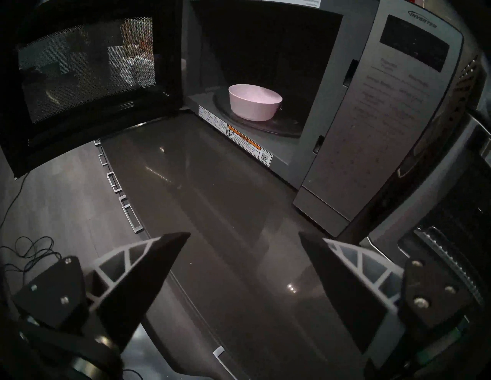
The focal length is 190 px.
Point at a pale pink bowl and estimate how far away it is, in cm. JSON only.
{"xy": [254, 102], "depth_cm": 35.5}
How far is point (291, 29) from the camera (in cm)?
51.6
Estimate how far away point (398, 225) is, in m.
0.191
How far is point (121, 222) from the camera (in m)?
1.170
